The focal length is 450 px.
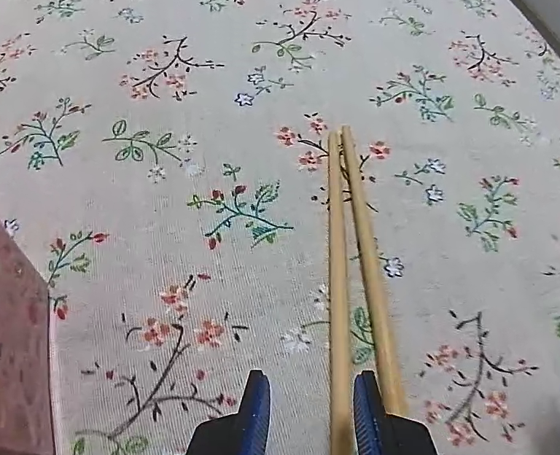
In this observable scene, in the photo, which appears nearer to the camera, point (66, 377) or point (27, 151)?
point (66, 377)

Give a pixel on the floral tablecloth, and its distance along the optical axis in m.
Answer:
(205,18), 0.258 m

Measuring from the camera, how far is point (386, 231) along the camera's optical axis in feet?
0.619

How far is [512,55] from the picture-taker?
277mm

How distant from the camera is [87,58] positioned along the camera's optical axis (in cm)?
23.2

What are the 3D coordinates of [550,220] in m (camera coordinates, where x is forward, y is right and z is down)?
(0.201, 0.138, -0.007)

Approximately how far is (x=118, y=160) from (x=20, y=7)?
7.48 inches

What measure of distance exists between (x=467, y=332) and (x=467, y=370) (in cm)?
1.6

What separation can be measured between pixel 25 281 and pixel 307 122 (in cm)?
14.6

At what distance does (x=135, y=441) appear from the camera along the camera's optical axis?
0.444 feet

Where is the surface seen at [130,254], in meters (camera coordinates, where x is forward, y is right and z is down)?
(0.172, -0.060, 0.010)

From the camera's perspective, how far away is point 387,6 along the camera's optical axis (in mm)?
286

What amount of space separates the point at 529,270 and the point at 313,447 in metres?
0.126

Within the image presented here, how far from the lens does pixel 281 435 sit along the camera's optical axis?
14.1cm

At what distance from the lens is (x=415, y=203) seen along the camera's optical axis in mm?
198

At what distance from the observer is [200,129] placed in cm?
20.9

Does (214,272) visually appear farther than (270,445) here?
Yes

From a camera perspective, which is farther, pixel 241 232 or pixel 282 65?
pixel 282 65
